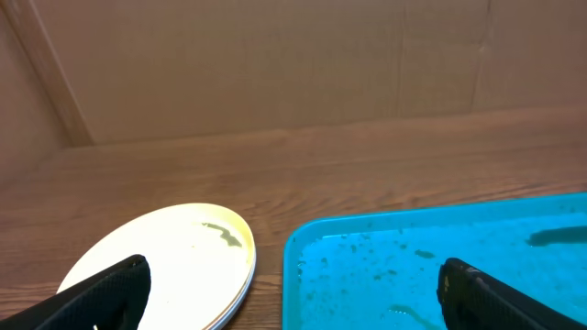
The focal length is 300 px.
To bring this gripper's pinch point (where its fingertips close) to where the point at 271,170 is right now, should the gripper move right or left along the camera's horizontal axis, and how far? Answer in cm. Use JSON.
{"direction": "left", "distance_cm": 3.8}

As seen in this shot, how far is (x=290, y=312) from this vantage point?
253 mm

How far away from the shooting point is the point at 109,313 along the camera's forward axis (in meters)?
0.076

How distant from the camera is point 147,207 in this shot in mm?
430

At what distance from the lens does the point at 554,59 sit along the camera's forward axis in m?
0.545

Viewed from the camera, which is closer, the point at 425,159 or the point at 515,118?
the point at 425,159

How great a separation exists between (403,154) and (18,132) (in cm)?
72.0

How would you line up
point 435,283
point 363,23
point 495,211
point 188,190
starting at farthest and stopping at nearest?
1. point 363,23
2. point 188,190
3. point 495,211
4. point 435,283

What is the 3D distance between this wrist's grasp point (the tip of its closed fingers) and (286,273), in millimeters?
199

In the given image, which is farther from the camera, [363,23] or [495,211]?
[363,23]

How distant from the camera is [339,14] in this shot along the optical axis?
1.711 ft

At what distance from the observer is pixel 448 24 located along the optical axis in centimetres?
52.3

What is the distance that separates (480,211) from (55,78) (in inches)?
30.63

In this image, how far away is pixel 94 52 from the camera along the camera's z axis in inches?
22.43

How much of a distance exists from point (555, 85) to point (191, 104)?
0.718 meters

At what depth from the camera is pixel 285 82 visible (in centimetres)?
58.3

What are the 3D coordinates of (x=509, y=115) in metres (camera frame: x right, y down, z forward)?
(0.412, -0.098, 0.567)

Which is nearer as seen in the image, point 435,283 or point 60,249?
point 435,283

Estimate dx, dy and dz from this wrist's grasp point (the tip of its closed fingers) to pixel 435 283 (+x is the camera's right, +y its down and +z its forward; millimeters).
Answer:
(129, 73, 174)

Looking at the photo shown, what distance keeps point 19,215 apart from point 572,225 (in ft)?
2.376

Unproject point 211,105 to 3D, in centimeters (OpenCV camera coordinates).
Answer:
(-17.2, -12.4, 61.4)

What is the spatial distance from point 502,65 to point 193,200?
0.599 meters

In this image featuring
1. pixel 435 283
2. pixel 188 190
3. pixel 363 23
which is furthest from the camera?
pixel 363 23

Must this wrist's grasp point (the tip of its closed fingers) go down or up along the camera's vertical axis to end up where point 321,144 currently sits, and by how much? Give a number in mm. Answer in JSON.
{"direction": "up", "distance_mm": 73}

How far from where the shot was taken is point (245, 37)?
1.791 ft

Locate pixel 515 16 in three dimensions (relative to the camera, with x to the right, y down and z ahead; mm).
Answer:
(385, -260, 513)

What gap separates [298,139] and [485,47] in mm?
381
